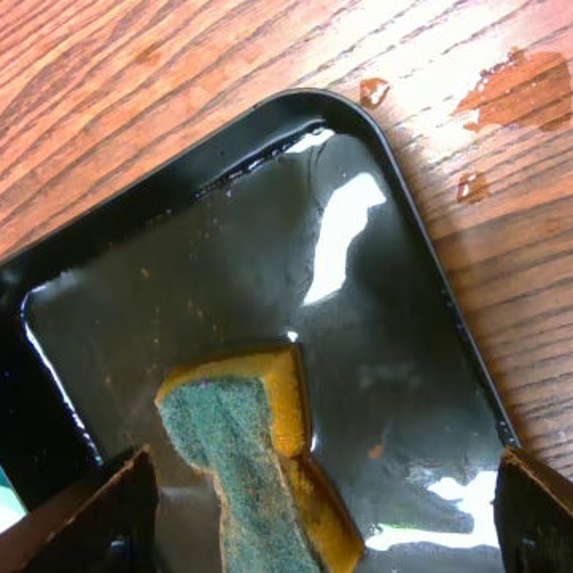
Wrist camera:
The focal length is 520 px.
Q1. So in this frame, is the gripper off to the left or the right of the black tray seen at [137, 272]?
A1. Right

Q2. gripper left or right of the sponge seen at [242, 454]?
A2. Right

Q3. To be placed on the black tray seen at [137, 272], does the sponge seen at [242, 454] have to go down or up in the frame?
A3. Up

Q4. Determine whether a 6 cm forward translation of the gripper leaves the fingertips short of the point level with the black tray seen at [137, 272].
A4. Yes

